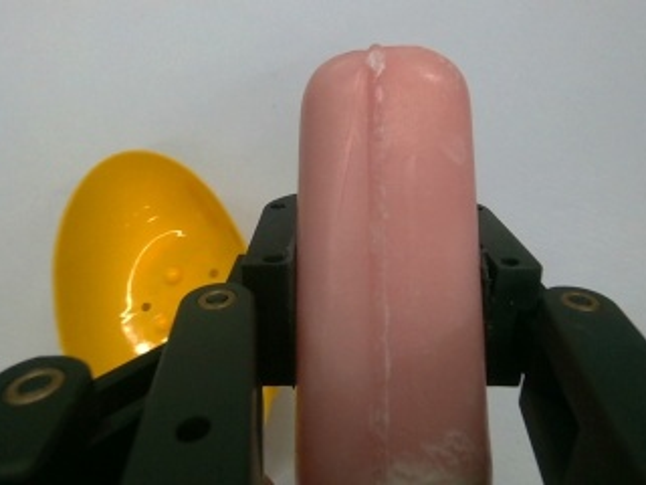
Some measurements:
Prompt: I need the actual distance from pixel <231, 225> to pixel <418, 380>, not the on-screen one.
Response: 4.8 in.

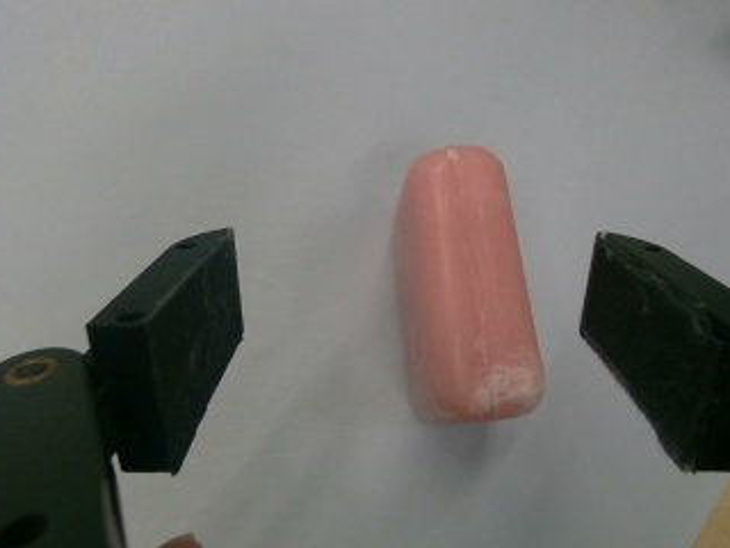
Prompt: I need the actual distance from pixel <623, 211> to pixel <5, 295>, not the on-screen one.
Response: 9.2 in.

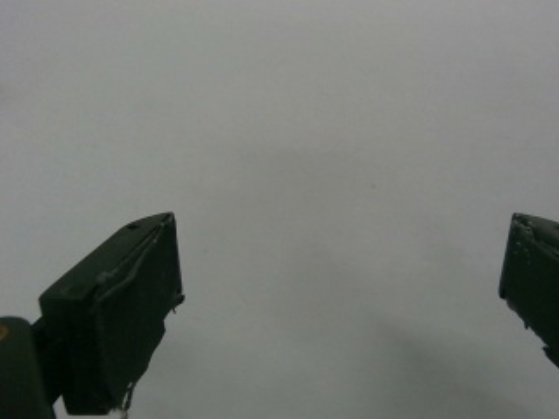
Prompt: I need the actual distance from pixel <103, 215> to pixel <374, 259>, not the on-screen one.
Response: 4.4 in.

